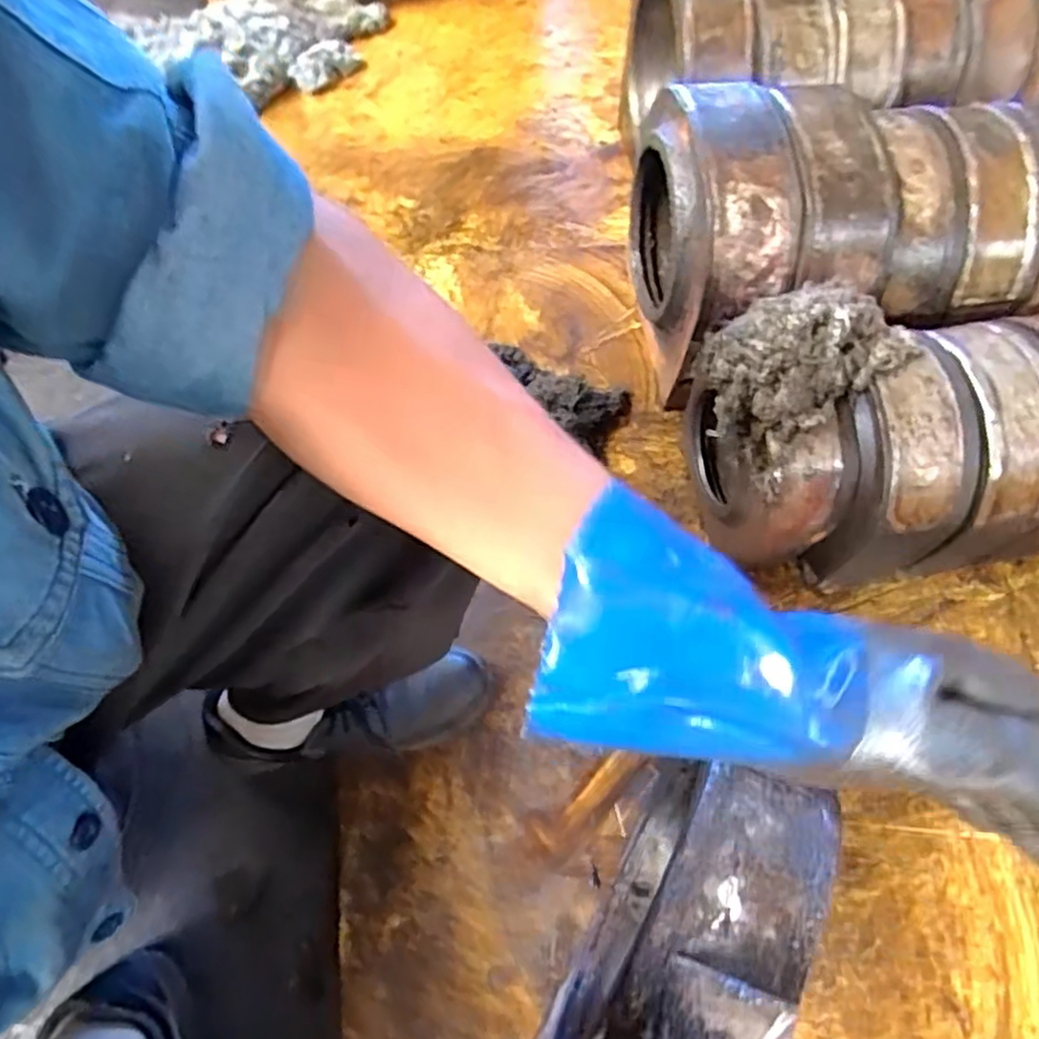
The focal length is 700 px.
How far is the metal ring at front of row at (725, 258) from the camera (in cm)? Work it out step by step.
Opposite edges: (679, 86), (679, 402)
True span ≈ 37.7 cm
Span in the image = 402 - 86 = 316 px
Depth = focal length · true span / span in the image = 700 · 37.7 / 316 = 83.5 cm
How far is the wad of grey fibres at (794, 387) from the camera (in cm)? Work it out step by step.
Opposite edges: (719, 450), (876, 300)
True span ≈ 20.6 cm
Span in the image = √((876 - 719)² + (450 - 300)²) = 217 px
Depth = focal length · true span / span in the image = 700 · 20.6 / 217 = 66.5 cm
